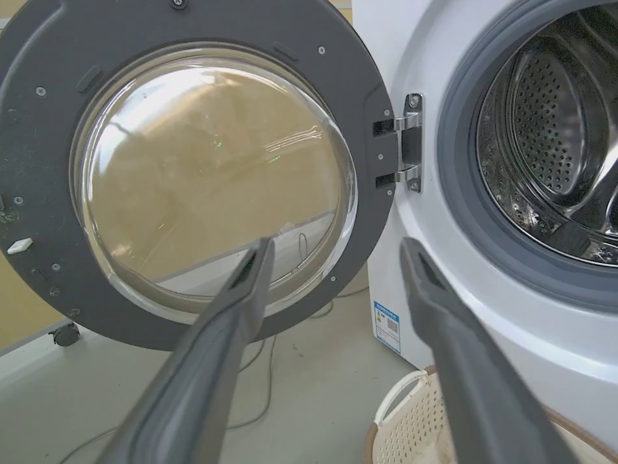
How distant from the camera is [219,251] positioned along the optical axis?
1.211 feet

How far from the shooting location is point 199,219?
0.35 metres

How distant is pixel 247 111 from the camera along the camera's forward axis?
33.2 centimetres

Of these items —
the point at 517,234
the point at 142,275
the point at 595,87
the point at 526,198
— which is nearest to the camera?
the point at 142,275

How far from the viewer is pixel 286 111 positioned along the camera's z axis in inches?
13.45

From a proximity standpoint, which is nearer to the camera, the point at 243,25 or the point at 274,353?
the point at 243,25

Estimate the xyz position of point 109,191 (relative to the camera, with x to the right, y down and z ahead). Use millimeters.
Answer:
(-199, -41, 324)

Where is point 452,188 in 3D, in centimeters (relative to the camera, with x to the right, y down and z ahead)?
(20.0, -6.1, 42.7)

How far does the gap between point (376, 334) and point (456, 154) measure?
18.09 inches

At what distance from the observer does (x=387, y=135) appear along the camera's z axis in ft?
1.36

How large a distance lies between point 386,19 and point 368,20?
0.03 m

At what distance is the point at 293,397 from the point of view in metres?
0.67

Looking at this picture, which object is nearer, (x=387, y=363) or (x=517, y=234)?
(x=517, y=234)

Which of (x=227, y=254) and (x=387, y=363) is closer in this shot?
(x=227, y=254)

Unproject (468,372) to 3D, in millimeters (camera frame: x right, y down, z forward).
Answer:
(33, 29, 63)

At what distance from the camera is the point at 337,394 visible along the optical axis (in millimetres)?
652

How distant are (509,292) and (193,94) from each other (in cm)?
45.3

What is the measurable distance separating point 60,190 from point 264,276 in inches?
12.68

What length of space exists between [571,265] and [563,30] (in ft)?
1.51

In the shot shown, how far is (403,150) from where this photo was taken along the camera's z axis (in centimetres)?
45.4

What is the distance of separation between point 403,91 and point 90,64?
0.36 m

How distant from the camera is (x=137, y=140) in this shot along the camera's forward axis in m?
0.32

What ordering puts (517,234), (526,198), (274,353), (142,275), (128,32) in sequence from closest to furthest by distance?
(128,32)
(142,275)
(517,234)
(526,198)
(274,353)
